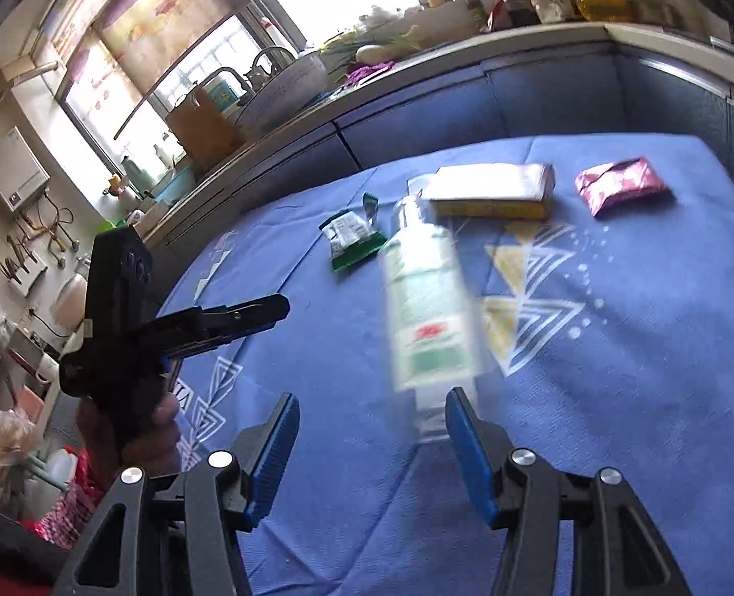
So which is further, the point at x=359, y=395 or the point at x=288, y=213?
the point at x=288, y=213

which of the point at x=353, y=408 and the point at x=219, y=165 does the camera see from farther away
the point at x=219, y=165

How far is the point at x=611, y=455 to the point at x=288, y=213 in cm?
about 59.6 cm

